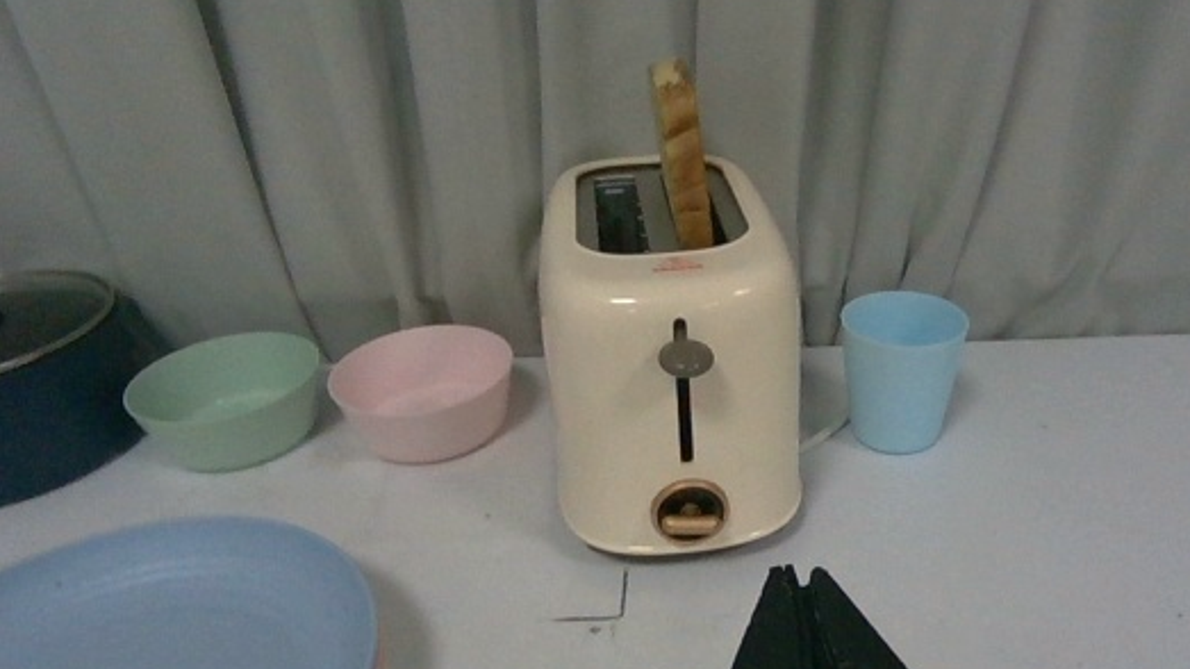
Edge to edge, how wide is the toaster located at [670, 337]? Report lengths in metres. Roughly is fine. 0.12
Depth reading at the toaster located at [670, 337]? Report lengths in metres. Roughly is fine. 0.41
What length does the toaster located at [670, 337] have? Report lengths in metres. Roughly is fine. 0.18
